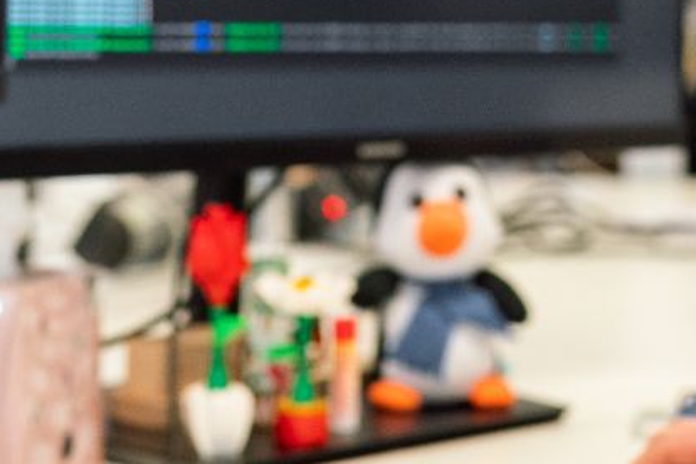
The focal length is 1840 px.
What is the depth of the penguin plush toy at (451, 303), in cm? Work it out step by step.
Edges: (441, 164), (441, 405)
Physical size ≈ 15.9 cm
Apparent size = 405 - 164 = 241 px
Distance from the camera = focal length * physical size / apparent size = 1840 * 15.9 / 241 = 121.4 cm
